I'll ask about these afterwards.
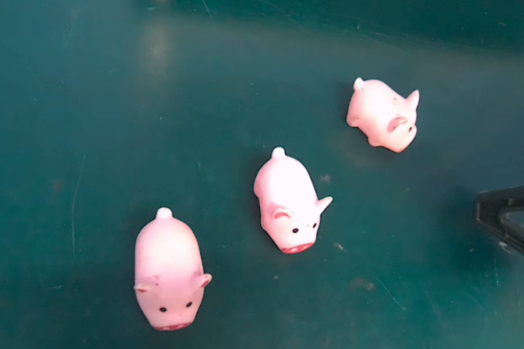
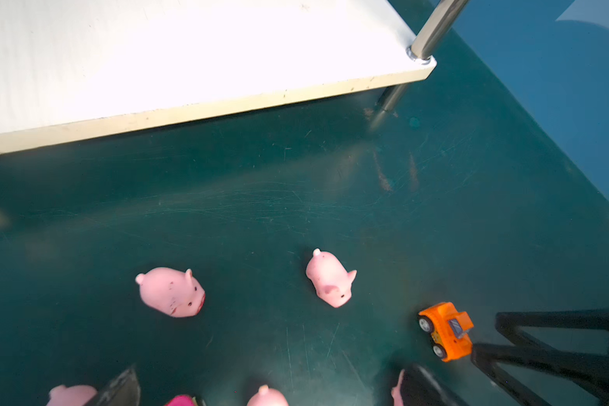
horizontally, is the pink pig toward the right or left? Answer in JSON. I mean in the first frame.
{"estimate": "left"}
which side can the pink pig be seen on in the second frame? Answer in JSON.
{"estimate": "left"}
